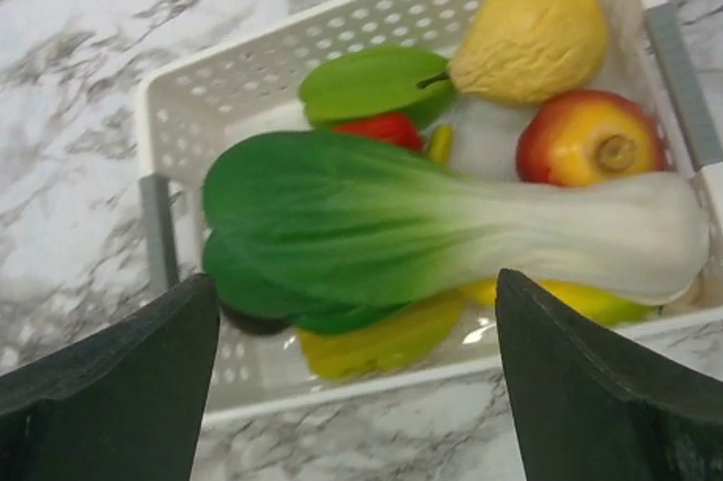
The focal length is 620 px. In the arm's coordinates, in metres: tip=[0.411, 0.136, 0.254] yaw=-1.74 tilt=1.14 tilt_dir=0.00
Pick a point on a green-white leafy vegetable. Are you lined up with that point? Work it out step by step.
Green-white leafy vegetable: at (346, 219)
Going straight down, the gripper lands at: (503, 329)
Offset right in the picture ≈ -0.054 m
Offset up in the picture ≈ 0.048 m
Picture right, in the arm's axes = (cos(yaw), sin(yaw)) = (cos(-1.74), sin(-1.74)) = (-0.168, -0.986)
Picture up, in the arm's axes = (-sin(yaw), cos(yaw)) = (0.986, -0.168)
Move = offset right × picture right + offset up × picture up = -0.054 × (-0.168, -0.986) + 0.048 × (0.986, -0.168) = (0.056, 0.045) m
Goal = tip + move = (0.411, 0.136) + (0.056, 0.045) = (0.467, 0.181) m
Distance to move = √(0.056² + 0.045²) = 0.072 m
Lined up (within 0.02 m)? 0.072 ≥ 0.02, so no
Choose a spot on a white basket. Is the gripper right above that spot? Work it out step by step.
White basket: at (227, 93)
Going straight down, the gripper lands at: (503, 329)
Offset right in the picture ≈ -0.164 m
Offset up in the picture ≈ 0.154 m
Picture right, in the arm's axes = (cos(yaw), sin(yaw)) = (cos(-1.74), sin(-1.74)) = (-0.168, -0.986)
Picture up, in the arm's axes = (-sin(yaw), cos(yaw)) = (0.986, -0.168)
Move = offset right × picture right + offset up × picture up = -0.164 × (-0.168, -0.986) + 0.154 × (0.986, -0.168) = (0.179, 0.136) m
Goal = tip + move = (0.411, 0.136) + (0.179, 0.136) = (0.590, 0.272) m
Distance to move = √(0.179² + 0.136²) = 0.225 m
Lined up (within 0.02 m)? 0.225 ≥ 0.02, so no
